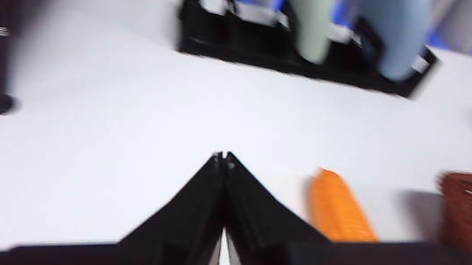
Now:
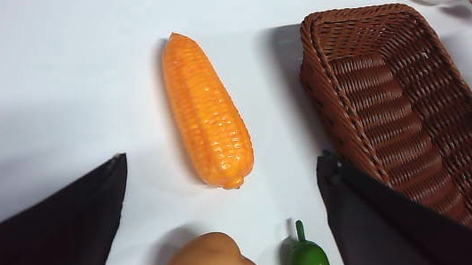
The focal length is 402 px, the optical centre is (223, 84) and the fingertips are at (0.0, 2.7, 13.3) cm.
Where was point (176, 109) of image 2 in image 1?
[320, 219]
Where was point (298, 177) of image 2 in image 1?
out of view
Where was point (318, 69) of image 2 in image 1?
[460, 224]
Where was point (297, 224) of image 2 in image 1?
out of view
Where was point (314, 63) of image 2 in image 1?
[456, 217]
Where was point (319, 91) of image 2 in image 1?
[462, 245]
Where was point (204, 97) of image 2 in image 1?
[347, 213]
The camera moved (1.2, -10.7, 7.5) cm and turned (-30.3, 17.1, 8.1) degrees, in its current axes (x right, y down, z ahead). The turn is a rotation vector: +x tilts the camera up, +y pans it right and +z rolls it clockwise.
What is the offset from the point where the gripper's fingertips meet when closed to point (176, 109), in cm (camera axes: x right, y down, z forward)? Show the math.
Same point in image 1: (320, 219)
Lens distortion: small
Without the rotation = (320, 219) rotated by (30.3, -17.1, -8.1) degrees = (197, -7)
Shift in y = -7 - 109 = -116 px
Pixels from centre = -7 - 84 = -91 px
Depth = (focal length · move down - pixels from centre · move ahead) / shift = (402 · (-10.7) - (-91) · 7.5) / (-116) = (-4301.4 - (-682.5)) / (-116) = -3618.9 / (-116) = 31.2 cm
Right of the camera = (x - centre x) · depth / focal length = (176 - 223) · 31.2 / 402 = -3.6 cm
Down from the camera = (y - centre y) · depth / focal length = (109 - 84) · 31.2 / 402 = 1.9 cm
From the fingertips = (right, down, depth) - fingertips = (-3.6, 1.9, 31.2) - (0.0, 2.7, 13.3) = (-3.6, -0.8, 17.9) cm
Between the fingers? no
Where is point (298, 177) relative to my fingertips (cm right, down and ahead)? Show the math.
Same point in image 1: out of view, so can't triangulate
Depth ≈ 37.1 cm
Right of the camera = (x - centre x) · depth / focal length = (298 - 223) · 37.1 / 402 = 6.9 cm
Down from the camera = (y - centre y) · depth / focal length = (177 - 84) · 37.1 / 402 = 8.6 cm
From the fingertips = (right, down, depth) - fingertips = (6.9, 8.6, 37.1) - (0.0, 2.7, 13.3) = (6.9, 5.9, 23.8) cm
Between the fingers? no
